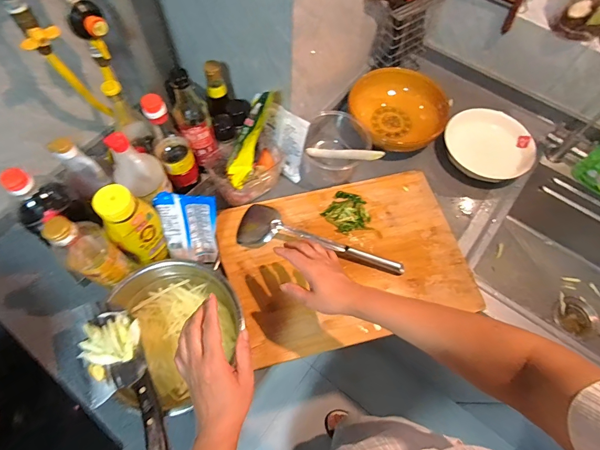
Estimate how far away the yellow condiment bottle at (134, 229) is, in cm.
61.1
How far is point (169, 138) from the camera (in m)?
0.660
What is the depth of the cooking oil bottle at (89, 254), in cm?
57.3
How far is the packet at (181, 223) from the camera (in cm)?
66.2
